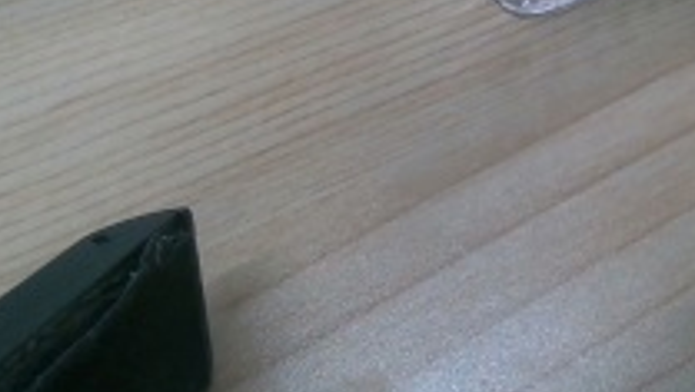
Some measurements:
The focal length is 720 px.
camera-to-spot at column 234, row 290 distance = 4.3 inches
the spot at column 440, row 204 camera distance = 4.4 inches
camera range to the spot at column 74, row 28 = 5.4 inches
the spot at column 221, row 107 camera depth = 4.9 inches
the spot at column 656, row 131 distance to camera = 4.3 inches
